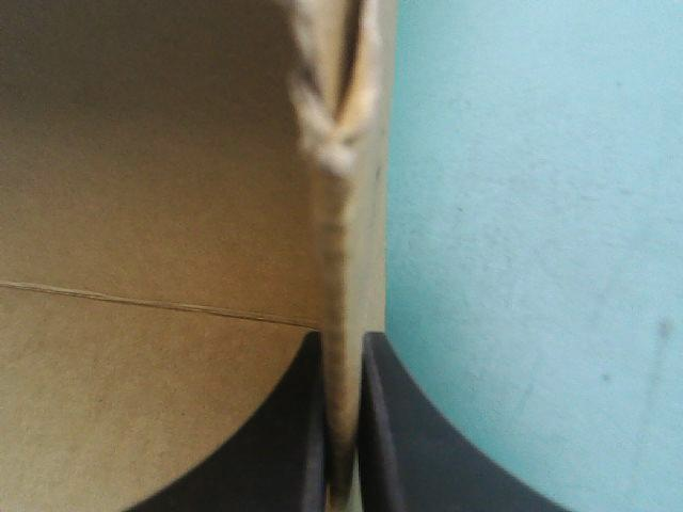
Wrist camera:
Question: Assess if the spot at pixel x=80, y=339 is at a larger distance from the camera than the spot at pixel x=476, y=384. Reply YES or NO.
Answer: NO

Question: What's the distance to the spot at pixel x=625, y=369 from the camera position in inches?
Answer: approx. 10.3 inches

Question: Find the depth of the spot at pixel x=517, y=96. Give it in inches.
Answer: approx. 12.7 inches

Question: Who's farther from the camera here, the spot at pixel x=495, y=20 or the spot at pixel x=86, y=310?
Answer: the spot at pixel x=495, y=20

Question: i need the depth for the spot at pixel x=370, y=469
Give it in inches.
Answer: approx. 3.4 inches

